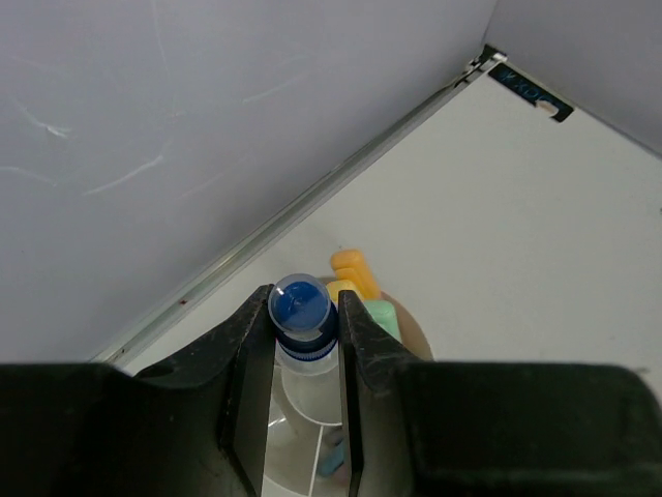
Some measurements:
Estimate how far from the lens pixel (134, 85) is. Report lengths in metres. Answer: 0.243 metres
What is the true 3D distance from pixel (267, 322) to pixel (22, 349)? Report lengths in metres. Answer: 0.321 metres
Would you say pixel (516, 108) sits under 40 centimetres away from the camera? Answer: nope
